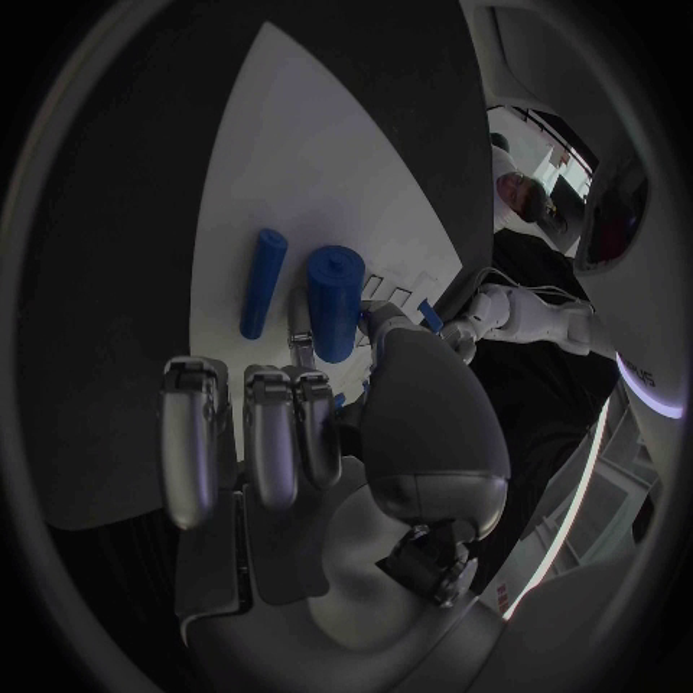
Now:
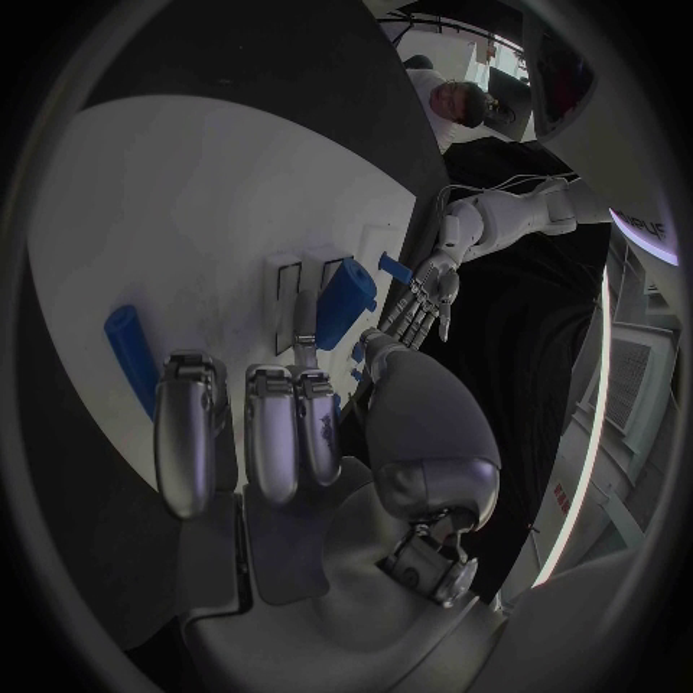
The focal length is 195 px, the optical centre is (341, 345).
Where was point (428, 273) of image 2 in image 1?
[451, 332]
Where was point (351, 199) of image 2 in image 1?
[422, 248]
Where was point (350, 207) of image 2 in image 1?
[419, 253]
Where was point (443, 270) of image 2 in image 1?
[465, 336]
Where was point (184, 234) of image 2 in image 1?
[328, 211]
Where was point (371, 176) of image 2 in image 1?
[440, 238]
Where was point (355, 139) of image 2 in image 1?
[441, 207]
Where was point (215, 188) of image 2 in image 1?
[358, 195]
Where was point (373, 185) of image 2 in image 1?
[438, 244]
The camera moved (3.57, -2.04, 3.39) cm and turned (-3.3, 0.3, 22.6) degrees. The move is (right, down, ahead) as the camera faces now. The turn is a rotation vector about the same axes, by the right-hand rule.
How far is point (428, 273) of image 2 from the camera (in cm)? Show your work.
Match in image 1: (451, 332)
Lens distortion: too large to triangulate
Depth by eye: about 34.4 cm
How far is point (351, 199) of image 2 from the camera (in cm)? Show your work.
Match in image 1: (422, 248)
Lens distortion: too large to triangulate
Depth by eye: about 14.7 cm
